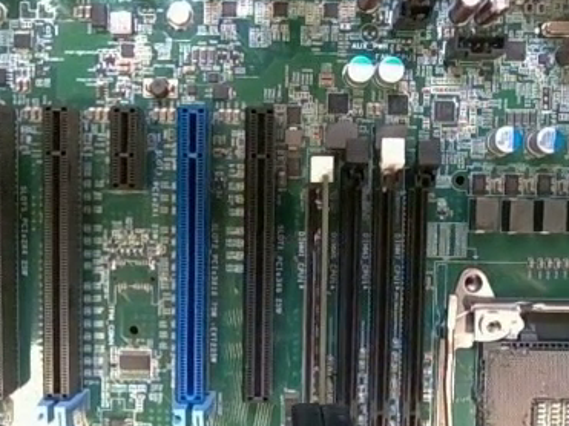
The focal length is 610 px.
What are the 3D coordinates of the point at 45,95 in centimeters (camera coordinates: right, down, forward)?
(-7.5, -3.7, 18.9)

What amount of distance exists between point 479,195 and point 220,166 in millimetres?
82

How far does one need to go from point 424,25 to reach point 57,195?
0.123 metres

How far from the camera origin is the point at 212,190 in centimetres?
18.9

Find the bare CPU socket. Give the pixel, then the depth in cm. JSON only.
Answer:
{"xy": [559, 400], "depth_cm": 18.9}

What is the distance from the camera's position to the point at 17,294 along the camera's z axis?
0.616 feet

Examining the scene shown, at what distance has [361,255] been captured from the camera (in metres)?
0.188

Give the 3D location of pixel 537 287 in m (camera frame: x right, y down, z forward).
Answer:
(0.080, 0.024, 0.190)

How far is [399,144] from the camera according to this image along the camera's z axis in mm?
173

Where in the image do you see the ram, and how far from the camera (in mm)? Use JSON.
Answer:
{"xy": [316, 294], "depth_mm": 188}

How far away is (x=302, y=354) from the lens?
190 mm

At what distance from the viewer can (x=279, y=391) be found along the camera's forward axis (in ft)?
0.624

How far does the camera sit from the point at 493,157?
19.0 cm

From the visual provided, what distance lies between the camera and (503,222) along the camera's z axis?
7.33 inches

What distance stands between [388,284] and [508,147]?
5.5 cm

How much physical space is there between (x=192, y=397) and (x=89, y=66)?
4.23 inches
